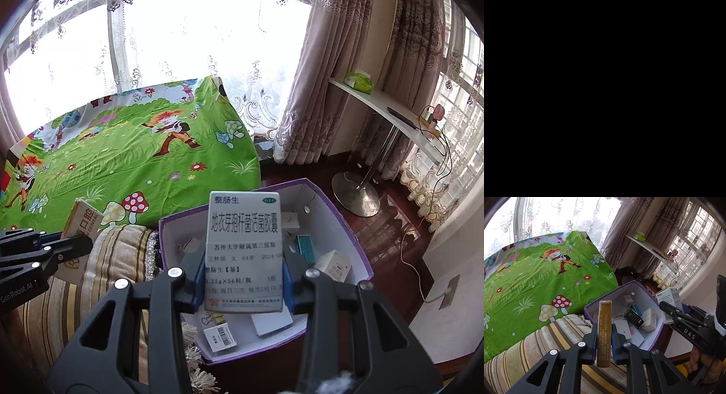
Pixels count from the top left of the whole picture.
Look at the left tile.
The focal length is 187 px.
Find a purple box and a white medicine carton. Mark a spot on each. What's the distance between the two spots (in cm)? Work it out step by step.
Purple box: at (347, 232), depth ~ 30.0 cm
White medicine carton: at (244, 251), depth ~ 9.1 cm
Gap in the image plane ~ 19.6 cm
Depth gap = 30.0 - 9.1 = 20.9 cm
Total distance = sqrt(gap in the image plane**2 + depth gap**2) = sqrt(19.6**2 + 20.9**2) = 28.7 cm
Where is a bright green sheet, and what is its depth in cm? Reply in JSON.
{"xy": [127, 169], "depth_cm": 36.9}
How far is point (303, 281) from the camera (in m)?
0.07
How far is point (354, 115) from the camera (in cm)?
111.8
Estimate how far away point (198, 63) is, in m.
0.68
